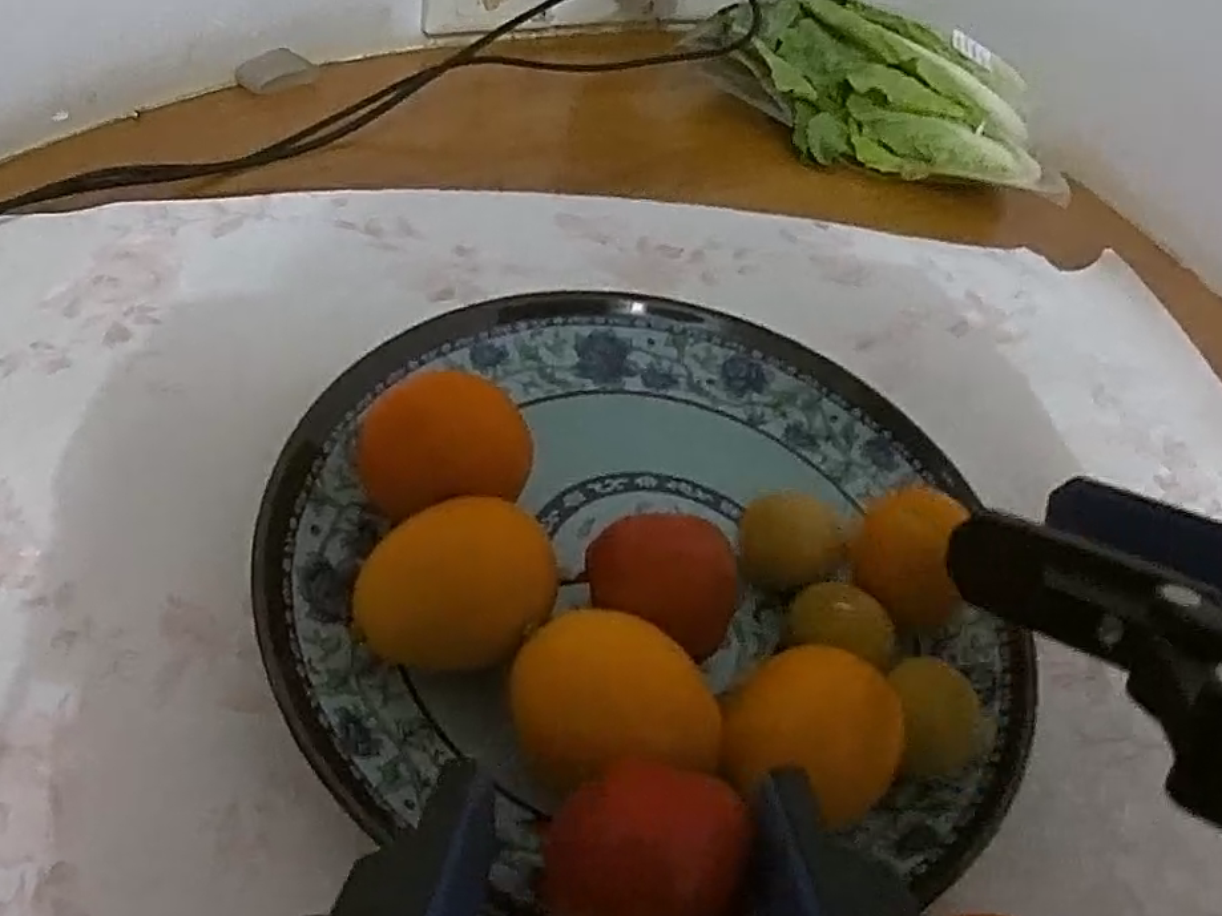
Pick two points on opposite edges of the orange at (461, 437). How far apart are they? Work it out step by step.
Actual size ~ 3.5 cm
Edge pixels: (353, 457), (526, 426)
Size in pixels = sqrt((526 - 353)**2 + (457 - 426)**2) = 176 px
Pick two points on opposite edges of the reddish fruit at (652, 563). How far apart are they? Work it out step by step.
Actual size ~ 3.0 cm
Edge pixels: (599, 535), (736, 608)
Size in pixels = sqrt((736 - 599)**2 + (608 - 535)**2) = 155 px
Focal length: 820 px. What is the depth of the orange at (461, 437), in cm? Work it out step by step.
Depth = focal length * actual size / size in pixels = 820 * 3.5 / 176 = 16.3 cm
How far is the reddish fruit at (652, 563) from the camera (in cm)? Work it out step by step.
Depth = focal length * actual size / size in pixels = 820 * 3.0 / 155 = 15.9 cm
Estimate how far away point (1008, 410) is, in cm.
26.7
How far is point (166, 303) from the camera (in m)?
0.21
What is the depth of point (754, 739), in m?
0.14
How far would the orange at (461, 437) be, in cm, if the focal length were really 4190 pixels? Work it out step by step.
Depth = focal length * actual size / size in pixels = 4190 * 3.5 / 176 = 83.3 cm
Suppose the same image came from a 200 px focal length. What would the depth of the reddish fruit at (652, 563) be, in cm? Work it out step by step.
Depth = focal length * actual size / size in pixels = 200 * 3.0 / 155 = 3.9 cm
